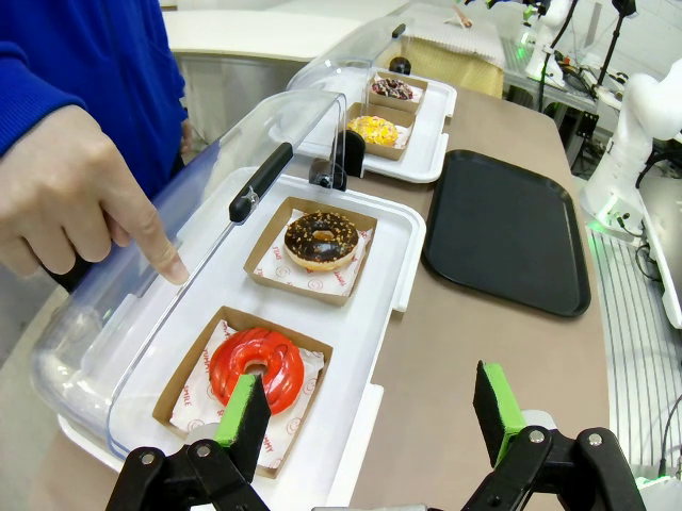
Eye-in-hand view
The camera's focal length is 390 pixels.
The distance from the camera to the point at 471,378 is 40.4 centimeters.
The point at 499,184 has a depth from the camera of 66.0 centimeters.
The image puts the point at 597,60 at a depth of 189.3 centimeters.
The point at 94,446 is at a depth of 28.9 centimeters.
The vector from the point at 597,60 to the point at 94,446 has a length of 292.3 centimeters.
